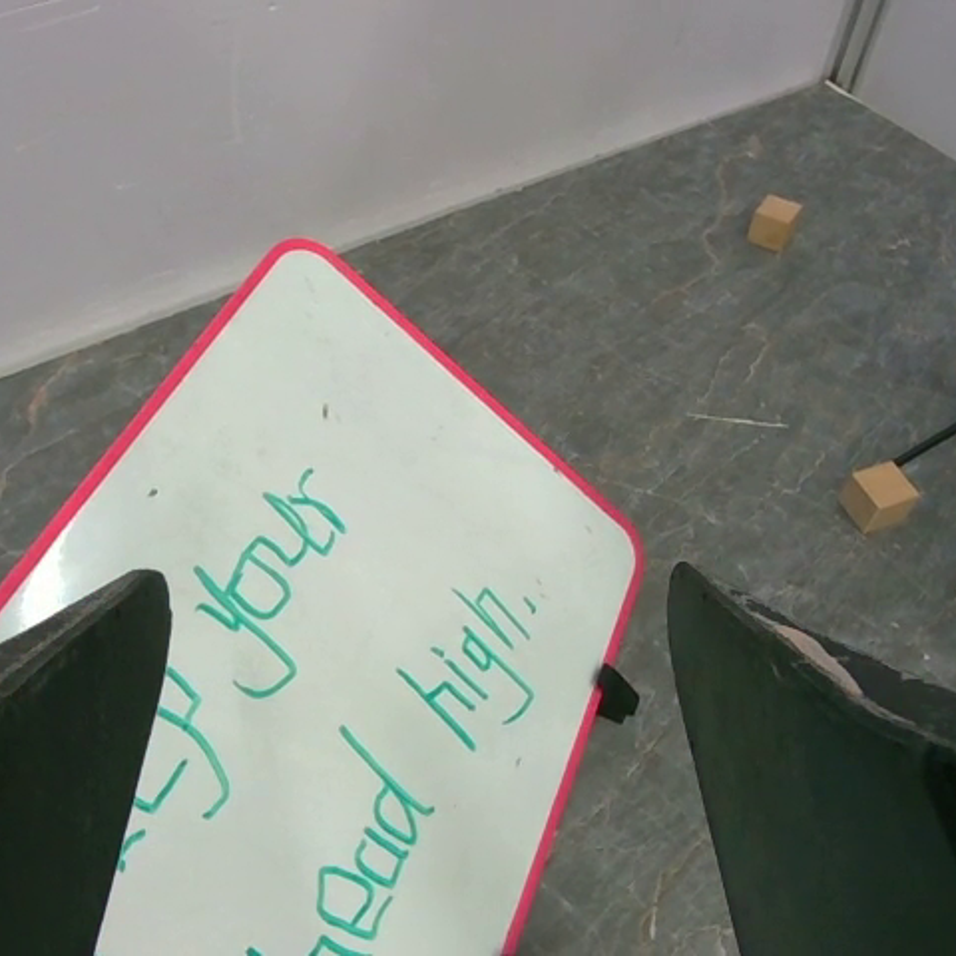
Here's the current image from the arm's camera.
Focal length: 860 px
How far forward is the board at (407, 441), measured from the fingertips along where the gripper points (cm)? Approx. 21.5 cm.
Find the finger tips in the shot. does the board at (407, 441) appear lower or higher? Higher.
